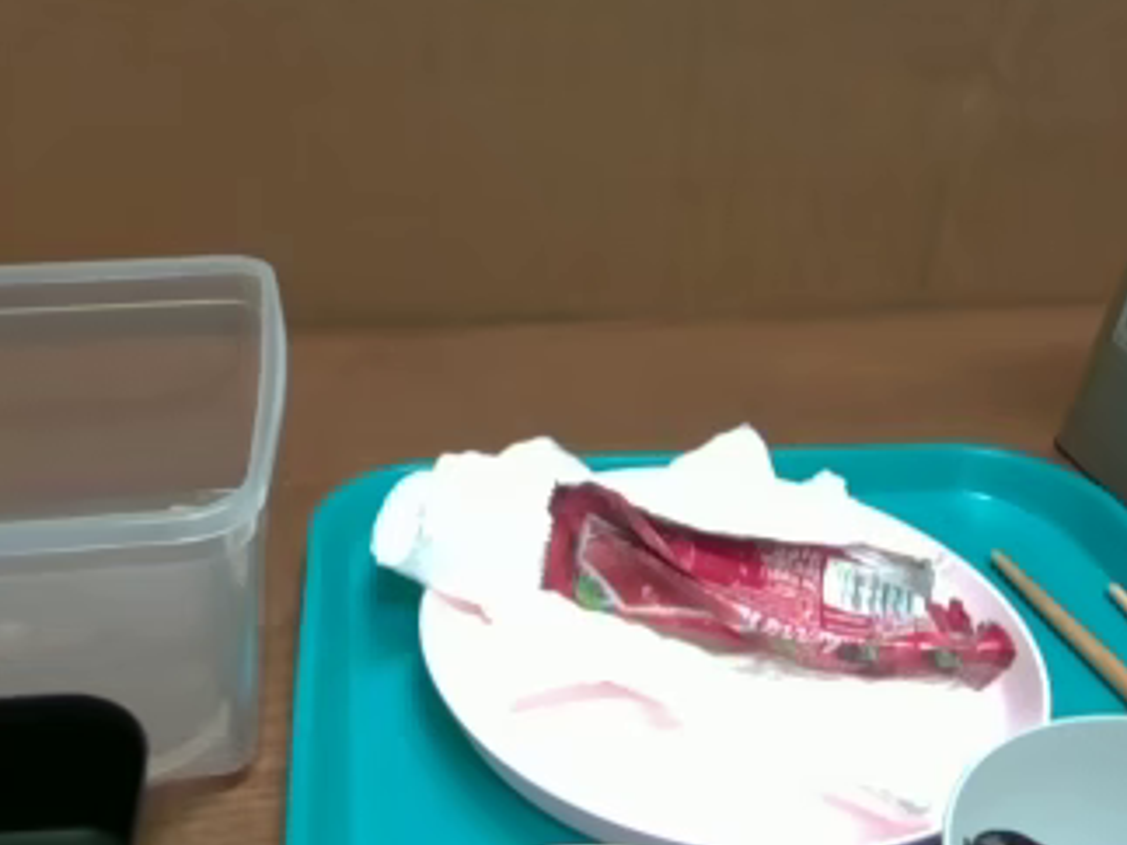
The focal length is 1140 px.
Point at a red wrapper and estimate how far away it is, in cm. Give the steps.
Position in the image: (828, 609)
Edges: (548, 542), (1014, 647)
Span in the image = sqrt((1014 - 548)**2 + (647 - 542)**2) = 478 px
True span ~ 13.9 cm
Distance = focal length * true span / span in the image = 1140 * 13.9 / 478 = 33.2 cm
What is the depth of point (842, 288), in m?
0.624
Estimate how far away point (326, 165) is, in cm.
58.1
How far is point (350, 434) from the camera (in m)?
0.508
